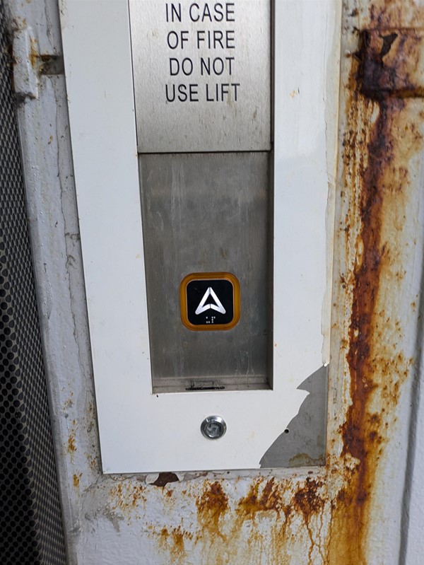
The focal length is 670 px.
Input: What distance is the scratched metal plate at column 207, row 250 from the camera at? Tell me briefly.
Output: Depth: 510 mm.
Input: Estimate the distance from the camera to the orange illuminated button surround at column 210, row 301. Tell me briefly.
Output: Close to 517 mm.
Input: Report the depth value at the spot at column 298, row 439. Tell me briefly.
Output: About 532 mm from the camera.
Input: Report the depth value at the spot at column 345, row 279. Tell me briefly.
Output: 517 mm.
